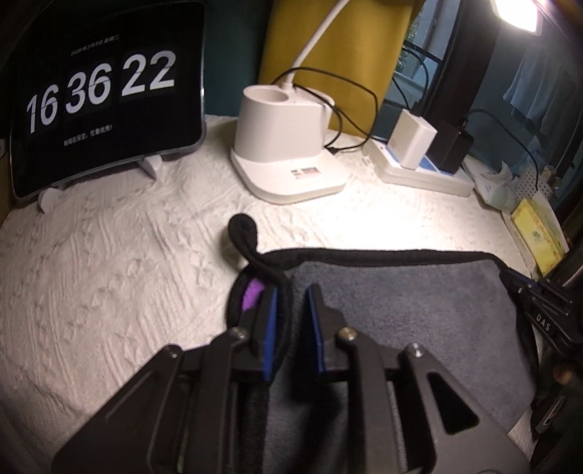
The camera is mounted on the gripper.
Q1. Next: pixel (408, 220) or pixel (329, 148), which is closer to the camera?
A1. pixel (408, 220)

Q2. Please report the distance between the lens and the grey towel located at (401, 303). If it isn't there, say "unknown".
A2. 13.0 centimetres

